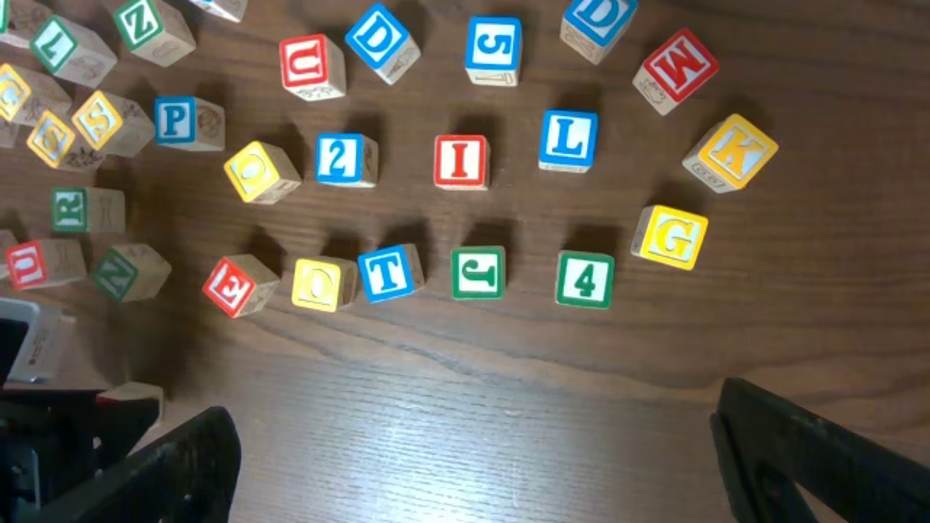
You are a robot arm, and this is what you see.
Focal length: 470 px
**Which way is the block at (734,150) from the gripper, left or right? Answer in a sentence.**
Relative to my fingers, the block at (734,150) is on my right.

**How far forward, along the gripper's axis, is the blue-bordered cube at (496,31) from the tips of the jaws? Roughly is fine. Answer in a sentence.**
To be level with the blue-bordered cube at (496,31), the gripper must still advance 0.23 m.

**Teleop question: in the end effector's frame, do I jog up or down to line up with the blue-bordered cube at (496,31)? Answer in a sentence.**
For pointing at the blue-bordered cube at (496,31), the required vertical shift in the gripper frame is up.

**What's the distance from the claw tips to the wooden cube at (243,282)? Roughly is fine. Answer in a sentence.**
The gap between the jaw tips and the wooden cube at (243,282) is about 0.25 m.

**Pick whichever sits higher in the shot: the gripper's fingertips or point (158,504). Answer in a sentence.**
The gripper's fingertips are higher in the shot.

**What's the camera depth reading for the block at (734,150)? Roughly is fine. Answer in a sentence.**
Seen from the camera, the block at (734,150) lies at a depth of 0.25 m.

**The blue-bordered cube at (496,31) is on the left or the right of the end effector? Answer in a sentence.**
For alignment with the blue-bordered cube at (496,31), the direction of travel is right.

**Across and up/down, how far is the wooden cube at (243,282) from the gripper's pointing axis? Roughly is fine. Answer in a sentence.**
To center the wooden cube at (243,282) on the tool axis, the gripper moves 0.14 m left and 0.07 m down.

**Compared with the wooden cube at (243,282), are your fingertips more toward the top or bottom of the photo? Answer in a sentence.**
The fingertips are closer to the bottom edge than the wooden cube at (243,282).

